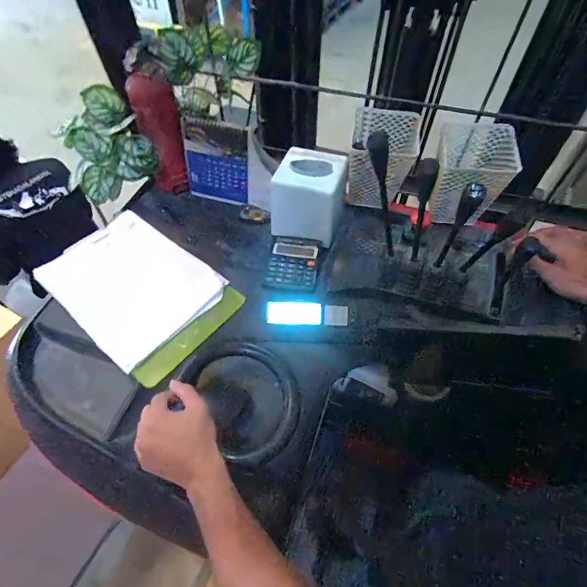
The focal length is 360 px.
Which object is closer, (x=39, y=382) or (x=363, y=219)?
(x=39, y=382)

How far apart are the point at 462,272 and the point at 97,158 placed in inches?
28.97

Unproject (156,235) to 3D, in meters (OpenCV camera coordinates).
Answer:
(-0.284, -0.120, 0.756)

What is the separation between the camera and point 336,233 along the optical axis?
0.751 metres

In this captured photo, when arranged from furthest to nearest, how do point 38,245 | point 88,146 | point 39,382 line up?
point 38,245, point 88,146, point 39,382

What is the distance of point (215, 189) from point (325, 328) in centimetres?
40.4

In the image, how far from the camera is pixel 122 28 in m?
0.619

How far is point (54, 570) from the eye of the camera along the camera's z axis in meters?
1.525

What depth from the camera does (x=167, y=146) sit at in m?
0.792

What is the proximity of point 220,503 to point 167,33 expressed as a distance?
77.4 centimetres

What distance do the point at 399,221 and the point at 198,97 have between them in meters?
0.482

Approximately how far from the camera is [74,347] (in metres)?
0.675

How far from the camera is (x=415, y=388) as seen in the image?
696 mm

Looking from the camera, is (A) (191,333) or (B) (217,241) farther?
(B) (217,241)

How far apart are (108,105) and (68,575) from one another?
1915mm

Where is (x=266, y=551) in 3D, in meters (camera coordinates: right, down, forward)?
(-0.028, 0.274, 0.388)

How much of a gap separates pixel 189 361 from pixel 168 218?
0.347 m

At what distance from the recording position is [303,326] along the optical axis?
2.250 ft

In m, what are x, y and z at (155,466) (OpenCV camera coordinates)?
(-0.170, 0.214, 0.448)

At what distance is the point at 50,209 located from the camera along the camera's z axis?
131.8 centimetres

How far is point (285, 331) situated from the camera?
0.687 metres

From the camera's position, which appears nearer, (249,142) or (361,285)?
(361,285)

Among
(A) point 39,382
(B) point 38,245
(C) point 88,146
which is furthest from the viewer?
(B) point 38,245
